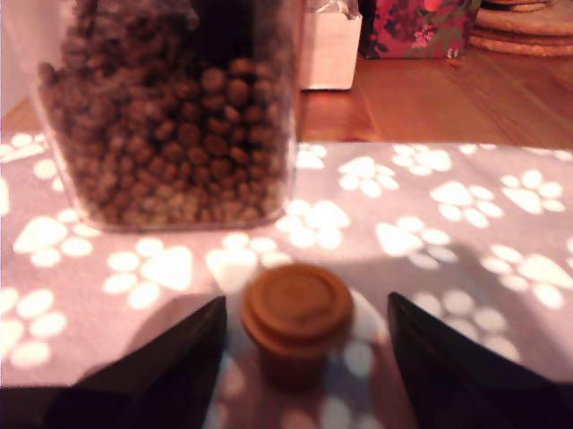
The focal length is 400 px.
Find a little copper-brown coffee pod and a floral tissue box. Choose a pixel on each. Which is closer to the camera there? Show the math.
Little copper-brown coffee pod: at (297, 310), depth ~ 10.4 cm
Floral tissue box: at (400, 29), depth ~ 34.6 cm
Depths: 10.4 < 34.6
Closer: little copper-brown coffee pod
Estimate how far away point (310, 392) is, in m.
0.12
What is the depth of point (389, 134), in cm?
25.5
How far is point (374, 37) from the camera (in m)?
0.35
